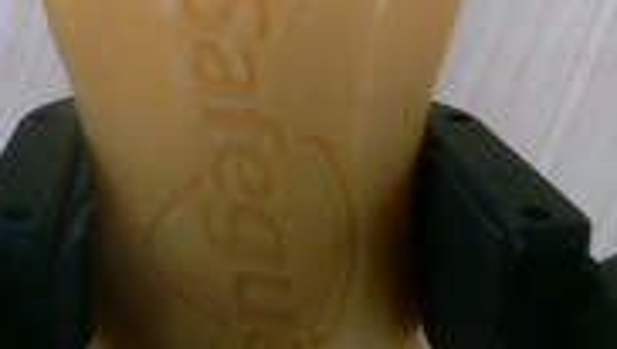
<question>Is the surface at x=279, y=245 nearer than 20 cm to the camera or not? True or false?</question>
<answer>true</answer>
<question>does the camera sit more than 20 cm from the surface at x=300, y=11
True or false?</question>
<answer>false</answer>
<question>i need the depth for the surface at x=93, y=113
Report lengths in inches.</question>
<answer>about 3.0 in</answer>
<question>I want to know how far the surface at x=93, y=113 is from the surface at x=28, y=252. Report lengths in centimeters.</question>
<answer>about 1.8 cm</answer>
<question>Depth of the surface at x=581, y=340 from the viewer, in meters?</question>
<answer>about 0.077 m</answer>
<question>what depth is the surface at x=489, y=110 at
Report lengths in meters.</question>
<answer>about 0.189 m</answer>
